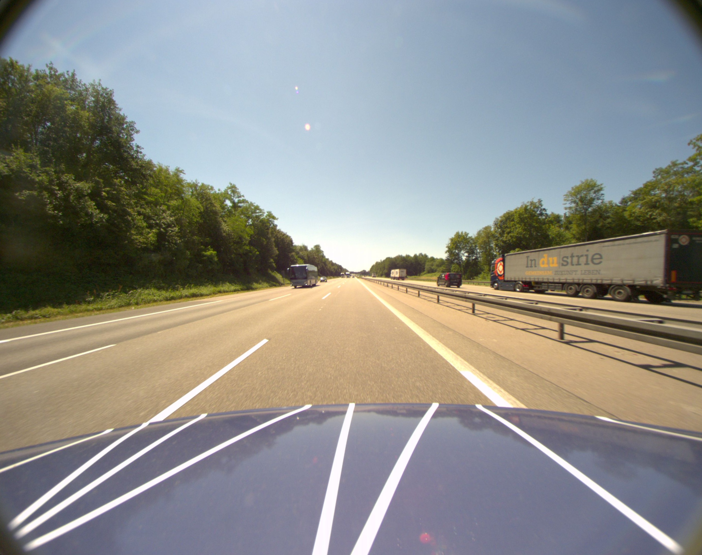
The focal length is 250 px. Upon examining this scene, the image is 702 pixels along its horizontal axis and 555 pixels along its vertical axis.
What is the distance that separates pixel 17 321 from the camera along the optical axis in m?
11.1

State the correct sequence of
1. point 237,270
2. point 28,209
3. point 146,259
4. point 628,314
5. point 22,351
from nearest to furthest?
point 22,351
point 628,314
point 28,209
point 146,259
point 237,270

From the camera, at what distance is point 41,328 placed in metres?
9.58

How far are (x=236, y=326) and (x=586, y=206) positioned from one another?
205 feet

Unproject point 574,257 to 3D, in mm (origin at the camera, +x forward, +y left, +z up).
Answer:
(18273, -16499, 1680)

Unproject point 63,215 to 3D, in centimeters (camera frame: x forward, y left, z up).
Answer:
(1546, 1812, 406)

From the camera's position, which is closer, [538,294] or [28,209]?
[28,209]

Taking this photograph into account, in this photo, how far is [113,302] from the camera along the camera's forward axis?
15876 millimetres

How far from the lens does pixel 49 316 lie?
12.0m

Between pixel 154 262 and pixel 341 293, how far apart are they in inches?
668

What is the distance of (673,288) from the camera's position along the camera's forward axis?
12.8 meters

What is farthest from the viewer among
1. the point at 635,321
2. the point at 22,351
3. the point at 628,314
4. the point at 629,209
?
the point at 629,209

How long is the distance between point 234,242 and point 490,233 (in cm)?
7016

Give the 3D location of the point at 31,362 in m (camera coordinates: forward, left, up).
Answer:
(5.43, 7.07, -1.81)

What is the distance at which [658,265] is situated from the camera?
13232 millimetres

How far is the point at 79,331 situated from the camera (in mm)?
8739

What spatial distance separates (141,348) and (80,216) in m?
16.3

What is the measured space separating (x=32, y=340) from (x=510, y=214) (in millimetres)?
81526

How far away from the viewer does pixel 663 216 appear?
34798mm

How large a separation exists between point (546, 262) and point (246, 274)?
4004 cm

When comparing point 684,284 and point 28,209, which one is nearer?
point 684,284

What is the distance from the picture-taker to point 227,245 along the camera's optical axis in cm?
3422
